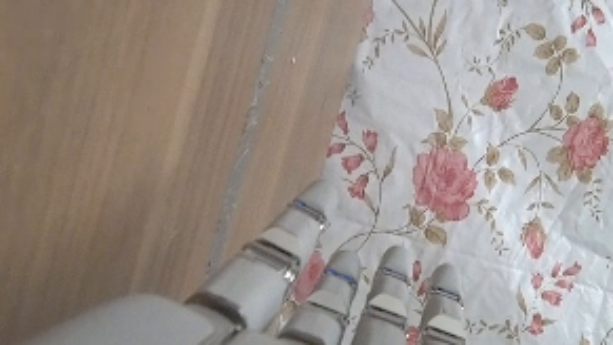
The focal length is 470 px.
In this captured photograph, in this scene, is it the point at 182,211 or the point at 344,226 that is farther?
the point at 344,226

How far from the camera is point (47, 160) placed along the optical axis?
6.37 inches

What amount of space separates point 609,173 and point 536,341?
214mm

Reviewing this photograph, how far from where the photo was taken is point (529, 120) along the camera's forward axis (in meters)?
0.54

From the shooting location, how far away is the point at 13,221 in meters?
0.15

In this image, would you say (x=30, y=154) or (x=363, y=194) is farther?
(x=363, y=194)

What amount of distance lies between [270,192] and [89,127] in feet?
0.70

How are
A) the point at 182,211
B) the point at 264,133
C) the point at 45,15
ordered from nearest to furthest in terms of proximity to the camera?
the point at 45,15 < the point at 182,211 < the point at 264,133

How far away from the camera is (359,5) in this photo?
50.5cm

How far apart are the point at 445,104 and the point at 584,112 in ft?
0.56

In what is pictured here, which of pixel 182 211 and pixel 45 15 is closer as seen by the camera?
pixel 45 15

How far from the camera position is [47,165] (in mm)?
162

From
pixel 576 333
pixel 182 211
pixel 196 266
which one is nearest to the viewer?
pixel 182 211

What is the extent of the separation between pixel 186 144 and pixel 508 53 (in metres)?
0.44

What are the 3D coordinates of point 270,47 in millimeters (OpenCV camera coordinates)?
(-17, -66, 305)

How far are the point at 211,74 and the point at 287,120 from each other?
132 mm

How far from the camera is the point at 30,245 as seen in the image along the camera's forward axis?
0.533 feet

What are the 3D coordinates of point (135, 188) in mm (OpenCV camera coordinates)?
(-64, 8, 209)

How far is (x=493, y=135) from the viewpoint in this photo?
1.785 ft

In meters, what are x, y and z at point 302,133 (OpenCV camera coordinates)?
(0.001, -0.029, 0.426)

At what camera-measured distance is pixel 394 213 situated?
1.816 feet

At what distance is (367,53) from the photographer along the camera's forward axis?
0.57 metres

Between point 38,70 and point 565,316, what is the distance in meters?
0.56
